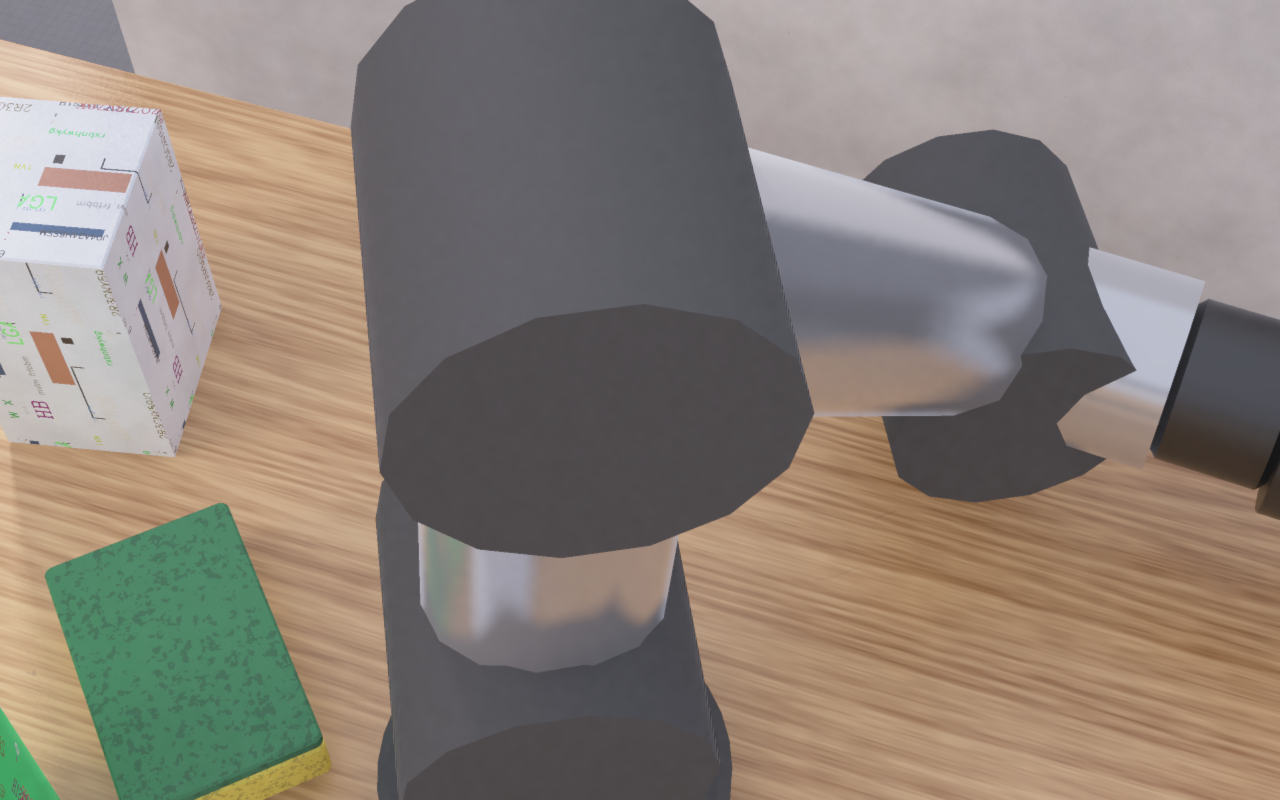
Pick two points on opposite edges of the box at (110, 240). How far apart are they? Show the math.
Physical size ≈ 14.0 cm
Endpoints: (110, 450), (111, 106)
Size in pixels = √((111 − 110)² + (450 − 106)²) = 344 px
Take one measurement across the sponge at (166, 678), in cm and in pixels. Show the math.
Physical size ≈ 7.1 cm
Endpoints: (89, 709), (281, 635)
Size in pixels = √((281 − 89)² + (709 − 635)²) = 206 px
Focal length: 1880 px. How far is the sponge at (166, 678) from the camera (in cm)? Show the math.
Depth = focal length × physical size ÷ size in pixels = 1880 × 7.1 ÷ 206 = 64.8 cm
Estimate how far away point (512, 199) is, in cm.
37.9
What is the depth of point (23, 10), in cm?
182.6
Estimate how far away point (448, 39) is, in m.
0.412
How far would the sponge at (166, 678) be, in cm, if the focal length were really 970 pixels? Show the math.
Depth = focal length × physical size ÷ size in pixels = 970 × 7.1 ÷ 206 = 33.4 cm
